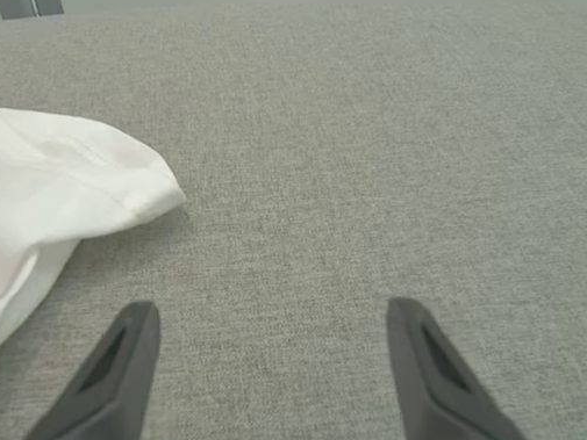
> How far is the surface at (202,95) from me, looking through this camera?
Approx. 27.5 centimeters.
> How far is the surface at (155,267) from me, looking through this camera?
Approx. 18.7 centimeters.
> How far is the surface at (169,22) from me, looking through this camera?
Approx. 36.3 centimeters.
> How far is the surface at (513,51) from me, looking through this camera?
Approx. 32.4 centimeters.
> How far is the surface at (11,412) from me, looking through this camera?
Approx. 14.7 centimeters.
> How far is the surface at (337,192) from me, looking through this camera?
Approx. 22.0 centimeters.
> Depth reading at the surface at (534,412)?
Approx. 15.6 centimeters.
